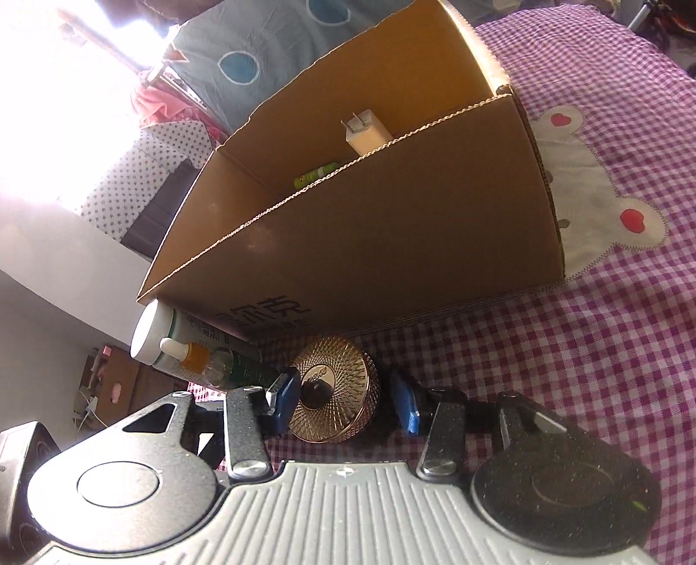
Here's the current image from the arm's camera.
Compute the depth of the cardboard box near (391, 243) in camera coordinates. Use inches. Its depth is about 5.5in.
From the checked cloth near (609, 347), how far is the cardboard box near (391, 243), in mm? roughly 114mm
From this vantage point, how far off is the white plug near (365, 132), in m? I'd estimate 0.247m.
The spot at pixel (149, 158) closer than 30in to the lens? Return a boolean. False
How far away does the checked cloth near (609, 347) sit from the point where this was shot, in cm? I'd say 11.2cm.
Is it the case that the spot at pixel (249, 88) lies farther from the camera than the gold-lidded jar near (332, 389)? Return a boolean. True
